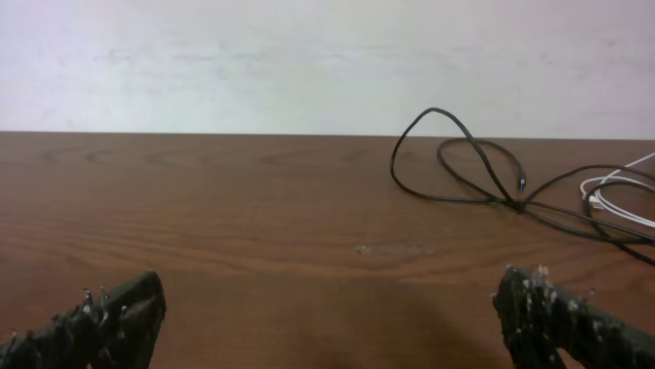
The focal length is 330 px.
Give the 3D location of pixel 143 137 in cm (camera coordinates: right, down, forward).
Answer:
(-34.8, -8.7, 63.8)

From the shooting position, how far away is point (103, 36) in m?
0.569

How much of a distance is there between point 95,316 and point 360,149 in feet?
1.702

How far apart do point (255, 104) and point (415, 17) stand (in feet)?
1.003

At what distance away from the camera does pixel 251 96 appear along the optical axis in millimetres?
604

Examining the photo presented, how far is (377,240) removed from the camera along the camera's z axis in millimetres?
370

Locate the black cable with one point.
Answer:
[517,203]

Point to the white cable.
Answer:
(614, 195)

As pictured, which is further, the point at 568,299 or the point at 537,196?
the point at 537,196

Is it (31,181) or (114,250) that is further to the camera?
(31,181)

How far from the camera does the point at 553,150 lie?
54.7 centimetres

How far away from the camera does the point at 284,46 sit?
555 mm

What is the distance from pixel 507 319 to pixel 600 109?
0.652 m

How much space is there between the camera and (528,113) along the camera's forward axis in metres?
0.574

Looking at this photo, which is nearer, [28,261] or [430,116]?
[28,261]

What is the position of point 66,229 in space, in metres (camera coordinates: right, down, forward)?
(-0.315, 0.056, 0.401)

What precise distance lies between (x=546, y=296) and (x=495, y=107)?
579mm

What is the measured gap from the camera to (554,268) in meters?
0.327

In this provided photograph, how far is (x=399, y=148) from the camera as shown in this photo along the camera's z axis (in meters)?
0.570
